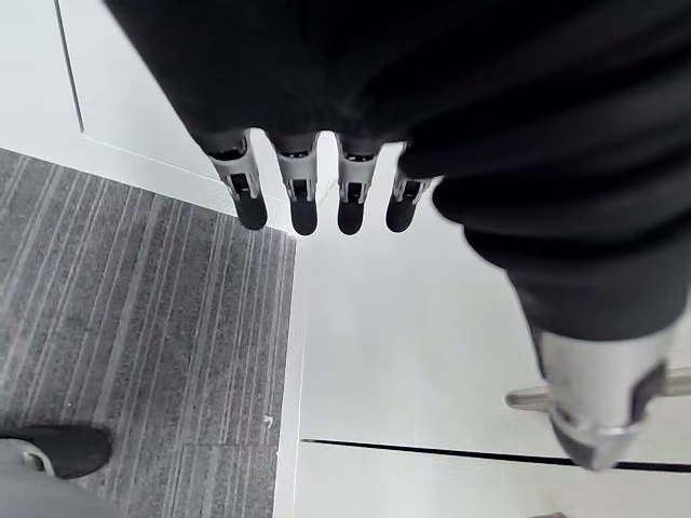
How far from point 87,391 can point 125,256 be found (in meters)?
0.214

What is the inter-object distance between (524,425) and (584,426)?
0.091 meters

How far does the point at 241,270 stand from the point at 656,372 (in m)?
0.630

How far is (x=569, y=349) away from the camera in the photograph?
0.084 meters

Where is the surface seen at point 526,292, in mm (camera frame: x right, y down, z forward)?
(41, 6, 78)

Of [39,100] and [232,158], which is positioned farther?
[39,100]

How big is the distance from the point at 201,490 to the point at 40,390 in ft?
0.870

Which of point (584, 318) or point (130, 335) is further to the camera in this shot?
point (130, 335)

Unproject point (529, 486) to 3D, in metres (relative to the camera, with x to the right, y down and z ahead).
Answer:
(0.097, 0.120, 0.178)

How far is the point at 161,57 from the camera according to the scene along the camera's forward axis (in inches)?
2.43

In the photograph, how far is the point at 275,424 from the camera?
575 millimetres

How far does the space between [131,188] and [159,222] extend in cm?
7.9

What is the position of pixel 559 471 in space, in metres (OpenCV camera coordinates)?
(0.105, 0.103, 0.165)

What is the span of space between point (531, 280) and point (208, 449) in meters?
0.588

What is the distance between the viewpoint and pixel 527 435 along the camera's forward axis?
18.5 cm

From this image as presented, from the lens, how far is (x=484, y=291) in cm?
23.8

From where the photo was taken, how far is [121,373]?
0.496 meters

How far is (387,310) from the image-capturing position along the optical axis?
1.163 feet

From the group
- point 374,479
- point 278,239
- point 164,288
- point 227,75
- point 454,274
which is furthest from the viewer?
point 278,239

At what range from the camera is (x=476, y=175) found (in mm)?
69

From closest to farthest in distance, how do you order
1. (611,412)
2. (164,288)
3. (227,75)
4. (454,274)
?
(227,75), (611,412), (454,274), (164,288)

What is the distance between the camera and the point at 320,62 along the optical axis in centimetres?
6.0

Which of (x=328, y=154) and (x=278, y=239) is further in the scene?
(x=278, y=239)
